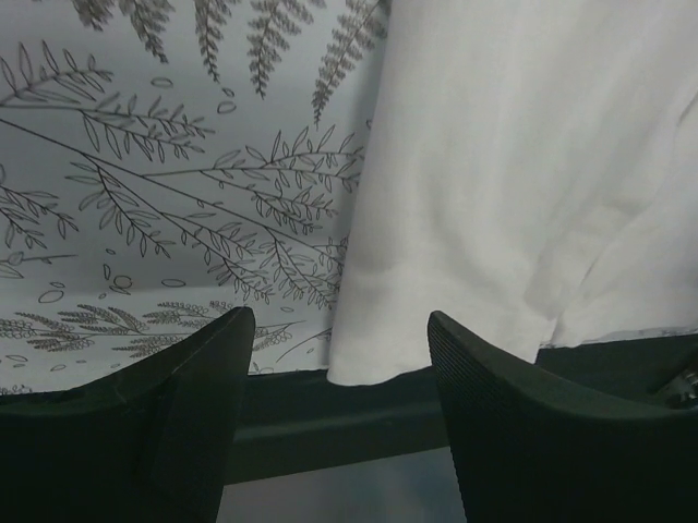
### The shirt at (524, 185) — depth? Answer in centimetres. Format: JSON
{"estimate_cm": 17}

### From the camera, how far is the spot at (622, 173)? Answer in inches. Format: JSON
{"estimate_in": 7}

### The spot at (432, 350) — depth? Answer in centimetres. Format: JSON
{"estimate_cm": 14}

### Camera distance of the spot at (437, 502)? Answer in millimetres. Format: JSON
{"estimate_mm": 415}

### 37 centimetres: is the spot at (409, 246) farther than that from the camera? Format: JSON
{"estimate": false}

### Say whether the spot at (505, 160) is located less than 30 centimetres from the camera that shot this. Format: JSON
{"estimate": true}

